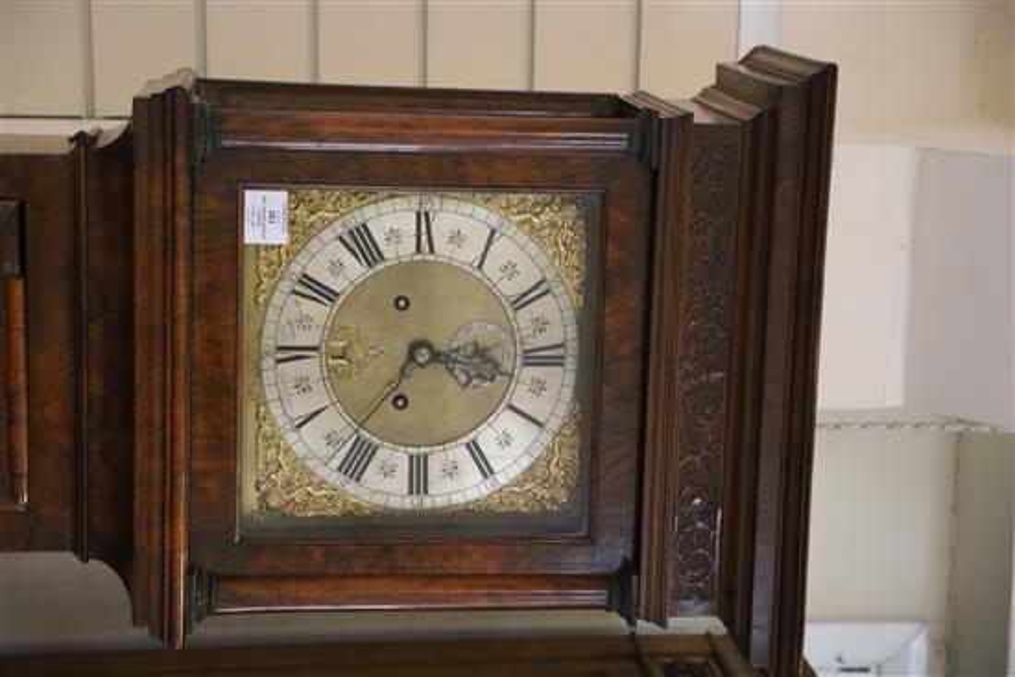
From this vantage point, how far off is the engraved dial center at (421, 347)? (Unit: meters) No need to be exact. 1.6 m
Along the viewing direction, how far away is the carved wooden panel at (702, 371)? (Unit: meters) No need to be exact. 1.6 m
Tell me the distance from the viewpoint to the brass clock dial at (419, 353). (Unit: meters) No need to be exact. 1.6 m
Checking: how far is the point at (312, 316) from my camera right now? (Unit: meters) No need to be exact. 1.6 m
depth of the point at (115, 150)
(Unit: meters) No need to be exact. 1.6 m
If you stretched a string from the point at (257, 154) straight to the carved wooden panel at (702, 371), how long would it be? (Unit: meters) No need to be exact. 0.4 m
Depth reading at the point at (83, 526)? (Unit: meters) No need to be exact. 1.6 m
